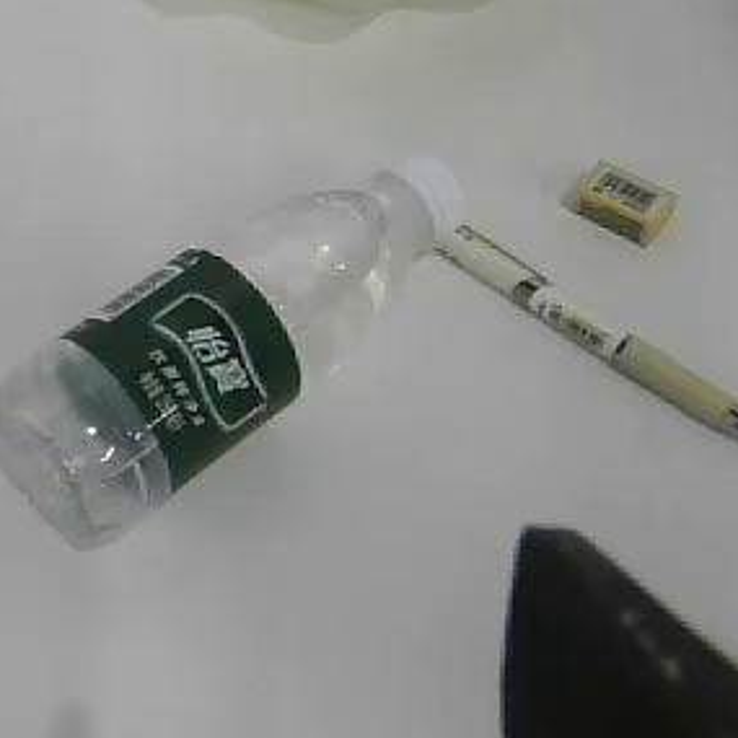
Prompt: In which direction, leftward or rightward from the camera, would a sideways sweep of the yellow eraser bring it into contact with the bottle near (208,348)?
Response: leftward

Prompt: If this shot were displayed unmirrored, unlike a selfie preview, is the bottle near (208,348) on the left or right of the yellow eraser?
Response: left

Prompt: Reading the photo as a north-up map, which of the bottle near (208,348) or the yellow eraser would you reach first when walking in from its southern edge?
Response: the bottle

